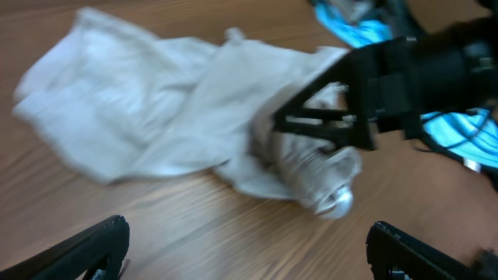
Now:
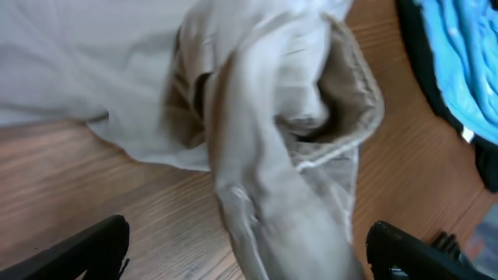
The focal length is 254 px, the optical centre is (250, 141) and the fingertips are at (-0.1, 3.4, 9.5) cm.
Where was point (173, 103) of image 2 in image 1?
[252, 155]
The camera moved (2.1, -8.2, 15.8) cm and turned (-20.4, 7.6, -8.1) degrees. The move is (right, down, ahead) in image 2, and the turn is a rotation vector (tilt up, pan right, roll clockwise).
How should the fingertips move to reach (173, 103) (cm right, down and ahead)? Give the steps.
In image 1: (252, 155)
Lens distortion: small
With the camera's turn undone = (252, 155) rotated by (20.4, -7.6, 8.1) degrees = (222, 60)
Parallax in x = 222 - 173 = 49 px
Pixels from centre = 222 - 250 = -28 px
Depth = (focal length * move right - pixels from centre * move ahead) / parallax = (254 * 2.1 - (-28) * 15.8) / 49 = (533.4 - (-442.4)) / 49 = 975.8 / 49 = 19.9 cm
Right of the camera = (x - centre x) * depth / focal length = (173 - 250) * 19.9 / 254 = -6.0 cm
Down from the camera = (y - centre y) * depth / focal length = (103 - 141) * 19.9 / 254 = -3.0 cm
From the fingertips = (right, down, depth) - fingertips = (-6.0, -3.0, 19.9) - (-0.1, 3.4, 9.5) = (-5.9, -6.4, 10.4) cm
Between the fingers? no
